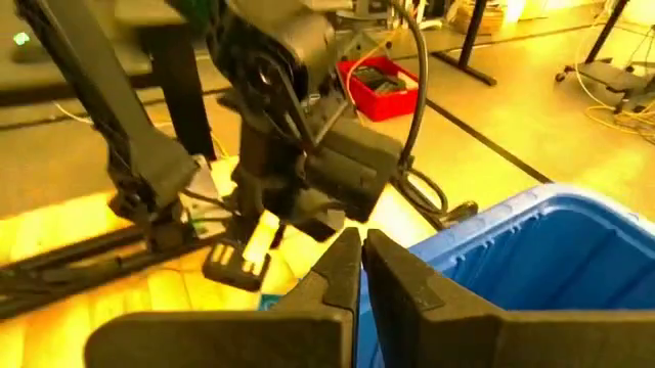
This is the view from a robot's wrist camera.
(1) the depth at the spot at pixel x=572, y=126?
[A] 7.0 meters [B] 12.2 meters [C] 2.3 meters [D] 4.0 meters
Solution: [C] 2.3 meters
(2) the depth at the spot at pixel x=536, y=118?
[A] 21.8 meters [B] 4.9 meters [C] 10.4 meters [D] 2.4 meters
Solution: [D] 2.4 meters
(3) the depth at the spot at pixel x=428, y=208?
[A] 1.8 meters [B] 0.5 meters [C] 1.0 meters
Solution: [B] 0.5 meters
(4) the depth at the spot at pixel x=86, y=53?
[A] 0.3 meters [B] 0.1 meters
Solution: [A] 0.3 meters
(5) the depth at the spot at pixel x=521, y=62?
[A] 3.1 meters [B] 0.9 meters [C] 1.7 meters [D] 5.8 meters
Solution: [A] 3.1 meters
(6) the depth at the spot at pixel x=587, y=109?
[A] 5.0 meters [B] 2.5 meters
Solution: [B] 2.5 meters
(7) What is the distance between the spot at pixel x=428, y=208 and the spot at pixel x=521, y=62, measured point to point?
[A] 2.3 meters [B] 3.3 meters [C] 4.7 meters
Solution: [B] 3.3 meters
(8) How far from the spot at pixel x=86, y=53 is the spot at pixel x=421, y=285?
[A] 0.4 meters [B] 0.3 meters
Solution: [A] 0.4 meters
